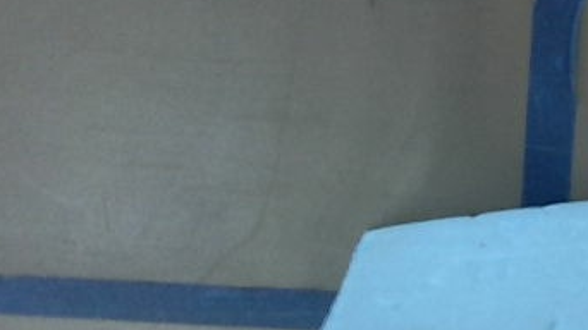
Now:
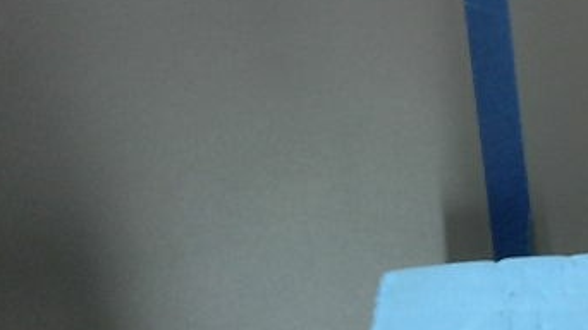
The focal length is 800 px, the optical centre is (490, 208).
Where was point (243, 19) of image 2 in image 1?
out of view
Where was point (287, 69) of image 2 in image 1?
out of view
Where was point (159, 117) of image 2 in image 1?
out of view
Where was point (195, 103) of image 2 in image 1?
out of view
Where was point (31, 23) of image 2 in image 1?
out of view
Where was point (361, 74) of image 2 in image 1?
out of view
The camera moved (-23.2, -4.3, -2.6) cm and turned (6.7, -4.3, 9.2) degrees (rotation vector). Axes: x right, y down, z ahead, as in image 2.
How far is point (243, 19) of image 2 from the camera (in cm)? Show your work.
Same point in image 1: out of view, so can't triangulate
Depth by eye ~ 18.6 cm
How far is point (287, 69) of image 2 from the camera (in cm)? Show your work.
Same point in image 1: out of view, so can't triangulate
Depth by eye ~ 18.8 cm
